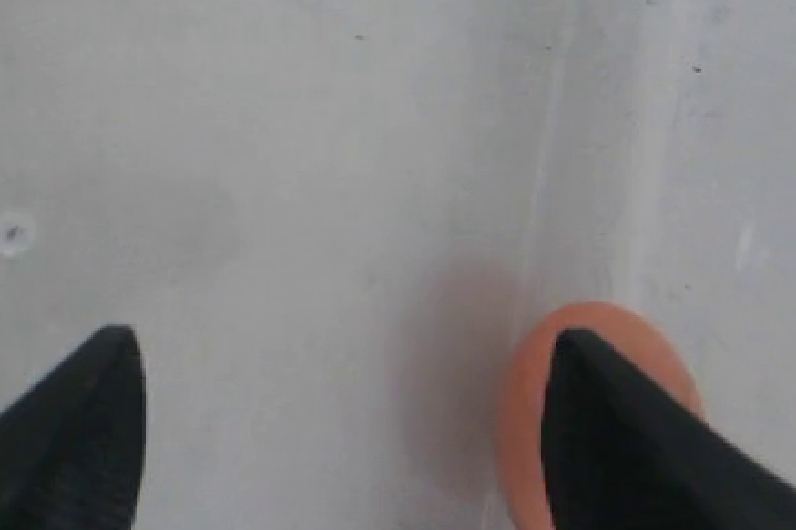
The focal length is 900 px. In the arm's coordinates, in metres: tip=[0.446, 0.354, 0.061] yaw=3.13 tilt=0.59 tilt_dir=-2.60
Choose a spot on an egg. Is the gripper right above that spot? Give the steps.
Egg: pixel (632, 336)
Spot straight below the gripper: (196, 301)
Offset right in the image ≈ 0.079 m
Offset up in the image ≈ -0.007 m
Image right, in the arm's axes = (cos(yaw), sin(yaw)) = (cos(3.13), sin(3.13)) = (-1.000, 0.012)
Image up, in the arm's axes = (-sin(yaw), cos(yaw)) = (-0.012, -1.000)
Move = offset right × image right + offset up × image up = 0.079 × (-1.000, 0.012) + (-0.007) × (-0.012, -1.000) = (-0.079, 0.008) m
Goal = tip + move = (0.446, 0.354) + (-0.079, 0.008) = (0.367, 0.362) m
Distance to move = √((-0.079)² + 0.008²) = 0.079 m
Lined up (within 0.02 m)? 0.079 ≥ 0.02, so no
